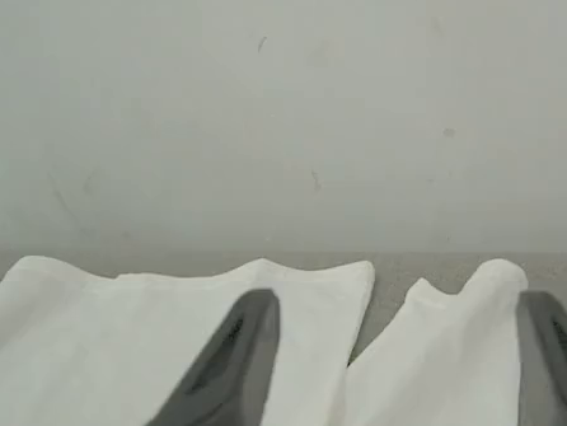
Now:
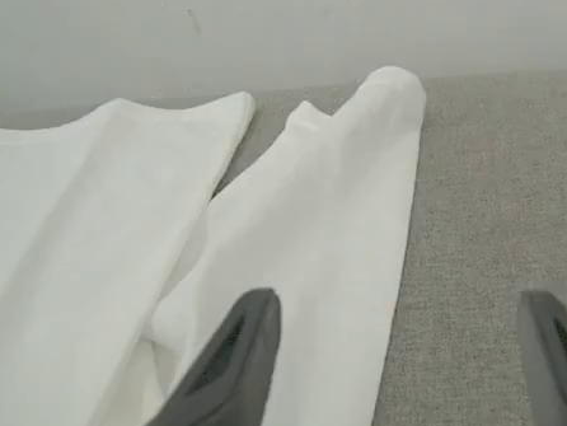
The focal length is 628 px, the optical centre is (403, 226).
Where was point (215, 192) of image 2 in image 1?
[350, 359]
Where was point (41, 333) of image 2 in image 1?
out of view
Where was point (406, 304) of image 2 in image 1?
out of view
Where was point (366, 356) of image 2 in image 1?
out of view
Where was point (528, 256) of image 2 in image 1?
out of view
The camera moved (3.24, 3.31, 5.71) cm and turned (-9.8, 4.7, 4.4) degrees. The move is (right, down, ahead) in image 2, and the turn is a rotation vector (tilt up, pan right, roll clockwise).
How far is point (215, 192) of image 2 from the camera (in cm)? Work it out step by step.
Same point in image 1: (350, 359)
Lens distortion: small
Without the rotation = (350, 359) rotated by (9.8, -4.7, -4.4) degrees = (305, 256)
Parallax in x = 305 − 215 = 90 px
Pixels from centre = 305 − 403 = -98 px
Depth = (focal length × move right − pixels from centre × move ahead) / parallax = (628 × 3.24 − (-98) × 5.71) / 90 = (2034.72 − (-559.58)) / 90 = 2594.3 / 90 = 28.8 cm
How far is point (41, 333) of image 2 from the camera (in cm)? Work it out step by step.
Same point in image 1: out of view, so can't triangulate
Estimated depth ≈ 22.5 cm
